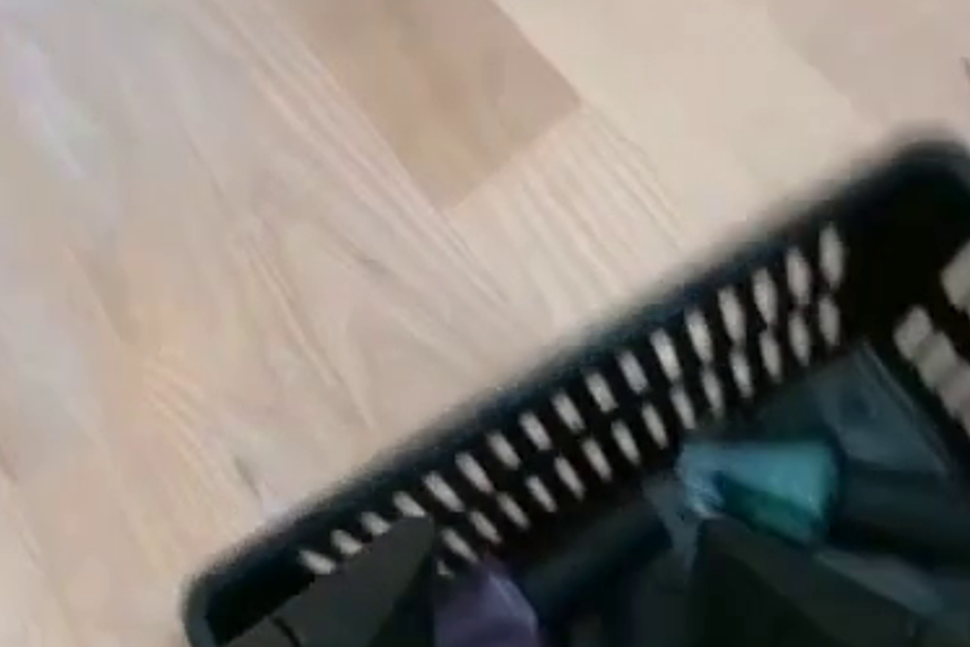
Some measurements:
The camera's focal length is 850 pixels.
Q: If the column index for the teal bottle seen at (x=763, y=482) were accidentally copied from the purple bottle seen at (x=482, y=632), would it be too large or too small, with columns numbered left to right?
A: too small
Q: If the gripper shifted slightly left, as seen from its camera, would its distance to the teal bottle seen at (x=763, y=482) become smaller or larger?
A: larger
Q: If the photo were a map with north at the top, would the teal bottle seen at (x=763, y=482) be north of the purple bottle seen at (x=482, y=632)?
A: yes
